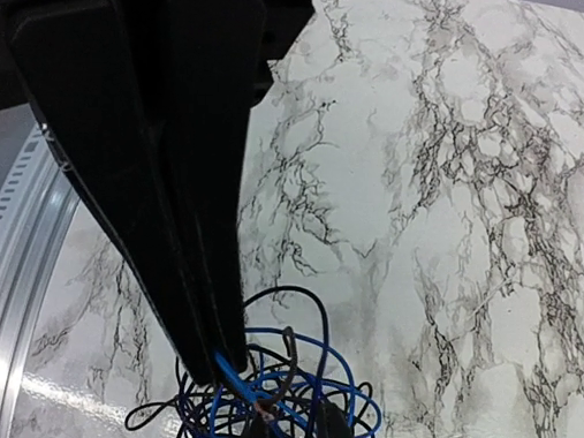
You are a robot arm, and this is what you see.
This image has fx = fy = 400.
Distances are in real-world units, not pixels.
The vector from point x=459, y=9 to point x=365, y=359 has a length of 43.6 centimetres.
Point x=197, y=151 appears at a camera distance of 7.3 centimetres.
The distance between the lens and point x=129, y=223 is 7.2 centimetres.
The camera sees point x=326, y=235 at a depth of 28.6 centimetres.
As for point x=459, y=9 and point x=99, y=140, the farther away is point x=459, y=9.
Of point x=365, y=359 and point x=13, y=161, the more distant from the viewpoint is point x=13, y=161.
The straight-line distance between point x=129, y=223 and point x=13, y=161 is 42.7 centimetres.
distance from point x=99, y=140 to point x=197, y=151 is roughly 1.9 centimetres
